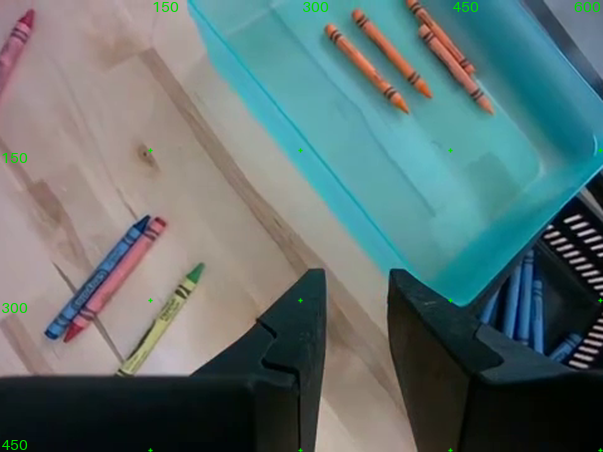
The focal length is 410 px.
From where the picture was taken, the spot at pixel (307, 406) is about 6.7 cm away.
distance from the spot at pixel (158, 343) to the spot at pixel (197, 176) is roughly 11.2 cm
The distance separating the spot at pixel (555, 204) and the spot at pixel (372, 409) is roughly 18.1 cm.
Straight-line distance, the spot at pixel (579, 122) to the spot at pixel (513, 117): 5.2 cm.
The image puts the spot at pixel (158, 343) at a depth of 26.4 cm.
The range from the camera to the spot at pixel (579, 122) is 28.0 cm.
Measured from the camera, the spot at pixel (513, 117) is 32.2 cm away.
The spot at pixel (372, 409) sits 27.3 cm from the camera.
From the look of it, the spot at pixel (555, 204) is 25.3 cm from the camera.
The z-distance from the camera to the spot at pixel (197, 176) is 28.6 cm.
